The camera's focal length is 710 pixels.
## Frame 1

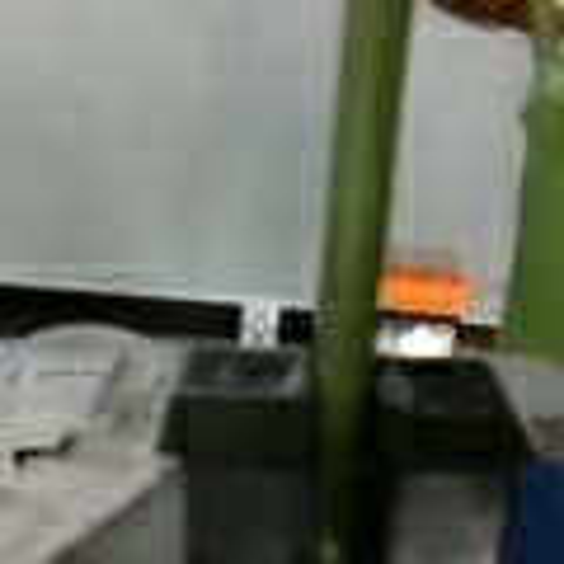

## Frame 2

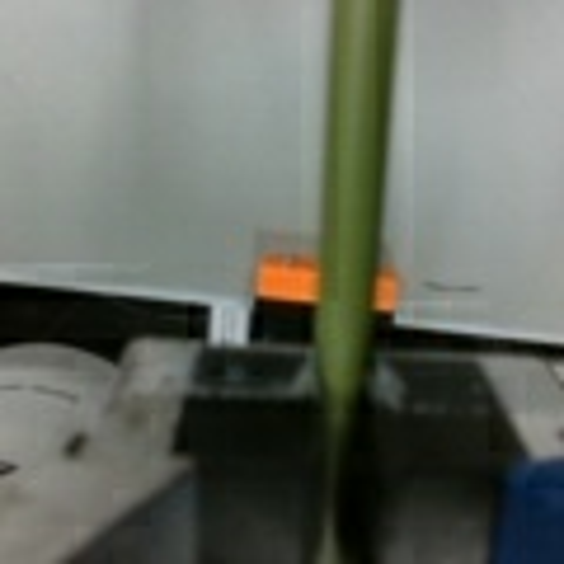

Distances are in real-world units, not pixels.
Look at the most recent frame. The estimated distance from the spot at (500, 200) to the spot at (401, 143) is 1.8 in.
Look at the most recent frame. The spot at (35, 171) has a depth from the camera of 11.6 in.
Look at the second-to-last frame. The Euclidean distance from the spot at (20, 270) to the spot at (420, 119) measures 7.2 in.
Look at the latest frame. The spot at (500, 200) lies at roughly 11.4 in from the camera.
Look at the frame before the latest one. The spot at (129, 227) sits 12.0 in from the camera.
